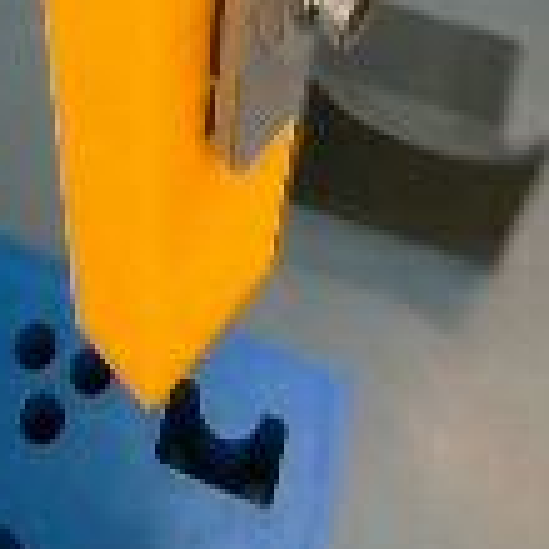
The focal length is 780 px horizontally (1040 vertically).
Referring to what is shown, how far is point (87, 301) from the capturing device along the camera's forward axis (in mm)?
181

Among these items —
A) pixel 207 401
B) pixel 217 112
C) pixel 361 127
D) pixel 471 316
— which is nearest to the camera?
pixel 217 112

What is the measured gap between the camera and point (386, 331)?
42.3 centimetres

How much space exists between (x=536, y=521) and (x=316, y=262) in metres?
0.142

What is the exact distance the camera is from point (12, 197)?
0.423 metres

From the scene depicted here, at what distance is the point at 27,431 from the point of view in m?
0.326

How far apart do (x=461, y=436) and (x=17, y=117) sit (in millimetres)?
279

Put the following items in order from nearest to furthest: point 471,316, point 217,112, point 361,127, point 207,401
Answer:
point 217,112 < point 207,401 < point 361,127 < point 471,316

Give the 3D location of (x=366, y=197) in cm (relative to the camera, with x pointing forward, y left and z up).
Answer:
(43.8, -4.9, 3.2)

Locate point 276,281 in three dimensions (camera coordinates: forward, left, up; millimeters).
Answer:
(426, 0, -3)

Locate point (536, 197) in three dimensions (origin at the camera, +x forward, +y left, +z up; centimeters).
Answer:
(47.9, -15.0, 3.4)

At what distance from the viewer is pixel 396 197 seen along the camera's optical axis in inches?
17.07

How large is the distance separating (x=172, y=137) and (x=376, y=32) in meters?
0.369

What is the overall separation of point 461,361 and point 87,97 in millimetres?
318

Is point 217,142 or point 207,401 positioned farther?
point 207,401

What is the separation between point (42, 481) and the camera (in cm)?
30.6

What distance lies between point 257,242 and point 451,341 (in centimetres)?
25.8

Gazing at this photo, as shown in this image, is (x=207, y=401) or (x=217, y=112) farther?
(x=207, y=401)

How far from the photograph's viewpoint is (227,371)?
341 mm

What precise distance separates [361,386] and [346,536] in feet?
0.198

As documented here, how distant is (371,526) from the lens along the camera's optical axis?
37.5 centimetres

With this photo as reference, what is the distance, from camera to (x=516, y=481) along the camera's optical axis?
1.303 feet
